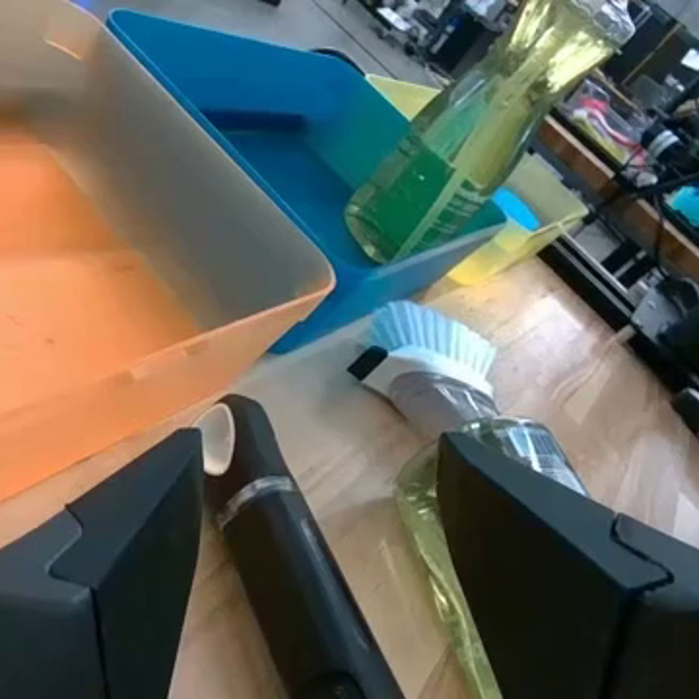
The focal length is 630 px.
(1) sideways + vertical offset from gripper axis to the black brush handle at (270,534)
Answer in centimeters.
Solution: left by 1.2 centimeters, down by 7.0 centimeters
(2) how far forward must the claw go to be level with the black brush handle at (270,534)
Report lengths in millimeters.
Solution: 77 millimeters
